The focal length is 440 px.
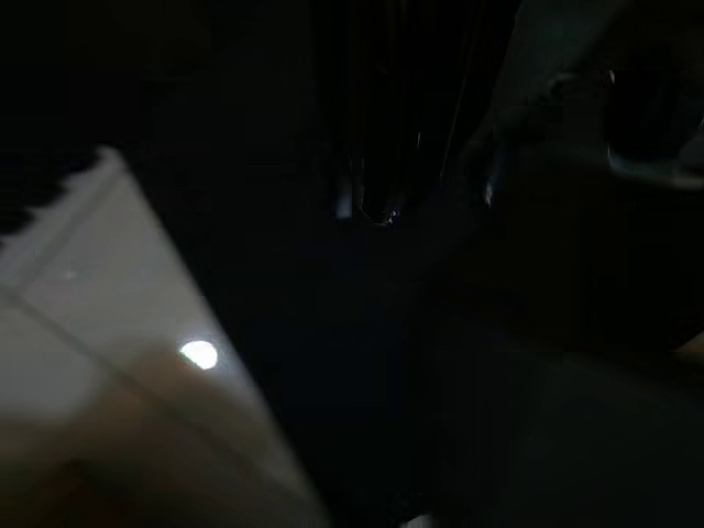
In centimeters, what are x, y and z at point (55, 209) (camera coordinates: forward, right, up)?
(53.4, -37.3, 7.8)

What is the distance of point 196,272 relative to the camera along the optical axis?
22.64 inches

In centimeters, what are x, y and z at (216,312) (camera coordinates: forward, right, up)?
(58.6, -18.6, -5.6)

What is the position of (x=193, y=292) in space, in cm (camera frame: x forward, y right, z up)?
(57.7, -21.5, -2.7)

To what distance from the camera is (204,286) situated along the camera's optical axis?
1.900 feet

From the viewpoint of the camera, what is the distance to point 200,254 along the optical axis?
57.4 centimetres

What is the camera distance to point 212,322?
589 mm

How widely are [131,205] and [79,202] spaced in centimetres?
6.1

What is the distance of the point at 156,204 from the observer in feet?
1.828

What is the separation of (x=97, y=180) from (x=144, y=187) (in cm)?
5.7

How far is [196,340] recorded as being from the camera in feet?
1.939

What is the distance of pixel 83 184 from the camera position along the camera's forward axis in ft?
1.762

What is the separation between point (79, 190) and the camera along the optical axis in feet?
1.762

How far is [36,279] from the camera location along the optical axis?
1.766 feet
